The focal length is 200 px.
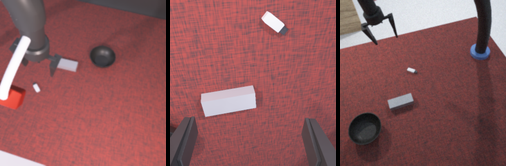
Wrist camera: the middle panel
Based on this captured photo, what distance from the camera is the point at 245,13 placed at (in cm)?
29.3

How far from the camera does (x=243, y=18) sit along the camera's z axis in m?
0.297

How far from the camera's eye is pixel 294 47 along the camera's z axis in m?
0.346

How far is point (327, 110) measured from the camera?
18.54 inches

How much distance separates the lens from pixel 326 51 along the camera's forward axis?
36.4 centimetres

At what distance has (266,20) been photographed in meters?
0.297

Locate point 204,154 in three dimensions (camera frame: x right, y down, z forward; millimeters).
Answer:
(-117, 173, 487)

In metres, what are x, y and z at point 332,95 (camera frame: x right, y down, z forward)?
(0.177, 0.028, 0.442)

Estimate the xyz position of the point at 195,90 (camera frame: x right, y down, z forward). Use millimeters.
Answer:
(-105, 14, 363)

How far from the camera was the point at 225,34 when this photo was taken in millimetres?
309

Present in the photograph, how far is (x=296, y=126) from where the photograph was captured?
0.488 m

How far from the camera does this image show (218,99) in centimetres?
35.7
